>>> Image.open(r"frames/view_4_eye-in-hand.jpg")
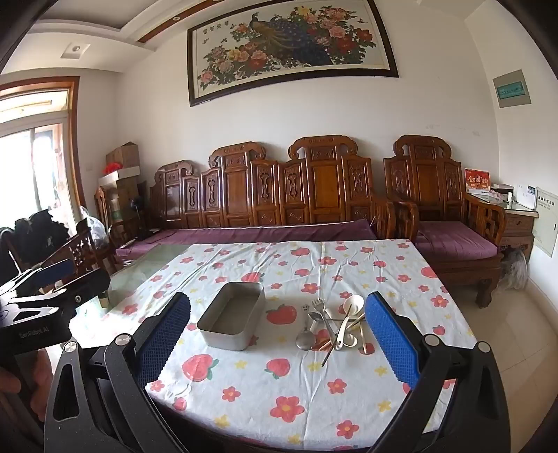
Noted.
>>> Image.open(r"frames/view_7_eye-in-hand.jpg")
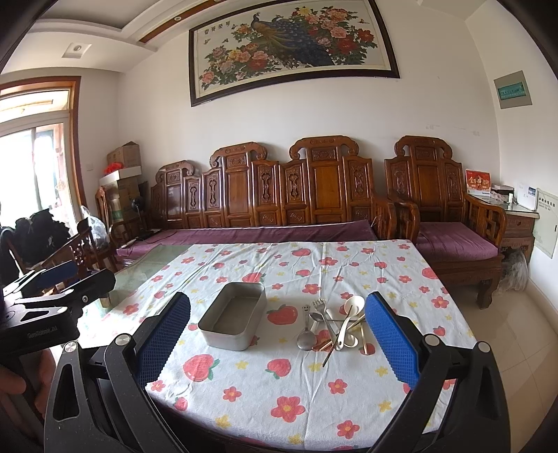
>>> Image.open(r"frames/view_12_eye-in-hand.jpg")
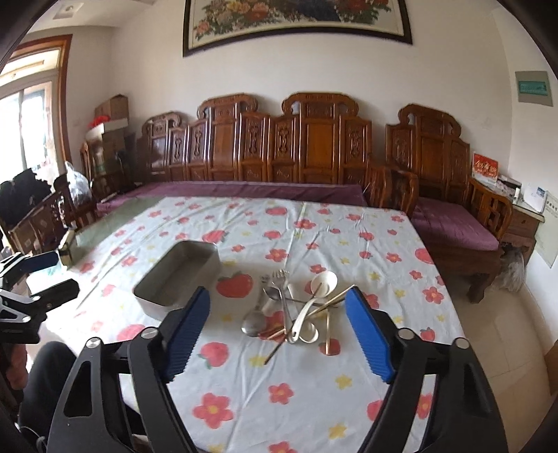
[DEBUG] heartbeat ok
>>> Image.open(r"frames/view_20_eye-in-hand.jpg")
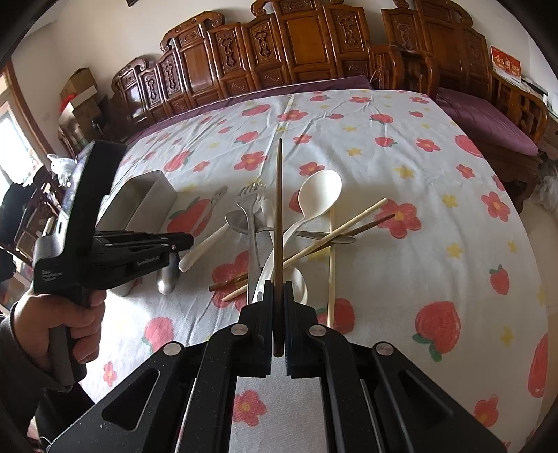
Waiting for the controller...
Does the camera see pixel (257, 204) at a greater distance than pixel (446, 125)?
no
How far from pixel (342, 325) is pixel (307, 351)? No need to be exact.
11 cm
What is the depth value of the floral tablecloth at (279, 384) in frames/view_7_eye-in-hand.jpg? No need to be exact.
34 cm
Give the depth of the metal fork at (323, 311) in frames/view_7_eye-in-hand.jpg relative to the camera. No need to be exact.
50 cm
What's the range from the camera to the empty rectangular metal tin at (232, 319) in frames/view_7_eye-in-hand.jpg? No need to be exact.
53 cm
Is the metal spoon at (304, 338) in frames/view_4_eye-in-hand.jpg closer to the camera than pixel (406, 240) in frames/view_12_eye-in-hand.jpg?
yes
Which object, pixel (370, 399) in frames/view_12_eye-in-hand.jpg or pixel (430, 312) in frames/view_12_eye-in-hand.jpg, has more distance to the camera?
pixel (430, 312) in frames/view_12_eye-in-hand.jpg
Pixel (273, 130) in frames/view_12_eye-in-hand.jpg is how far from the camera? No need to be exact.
137 cm
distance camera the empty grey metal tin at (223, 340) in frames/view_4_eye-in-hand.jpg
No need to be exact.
41 cm
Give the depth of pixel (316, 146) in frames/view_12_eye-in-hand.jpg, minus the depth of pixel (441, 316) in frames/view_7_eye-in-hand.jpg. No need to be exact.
93 cm
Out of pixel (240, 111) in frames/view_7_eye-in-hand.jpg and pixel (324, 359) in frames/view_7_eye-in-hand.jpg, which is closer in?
pixel (324, 359) in frames/view_7_eye-in-hand.jpg
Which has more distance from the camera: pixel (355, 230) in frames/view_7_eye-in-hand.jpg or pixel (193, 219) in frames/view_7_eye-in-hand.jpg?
pixel (193, 219) in frames/view_7_eye-in-hand.jpg
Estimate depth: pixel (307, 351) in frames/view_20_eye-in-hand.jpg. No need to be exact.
7 cm
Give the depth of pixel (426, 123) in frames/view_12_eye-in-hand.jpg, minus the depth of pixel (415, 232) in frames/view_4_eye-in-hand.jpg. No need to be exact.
16 cm
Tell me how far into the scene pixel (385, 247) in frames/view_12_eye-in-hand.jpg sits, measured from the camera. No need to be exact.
55 cm
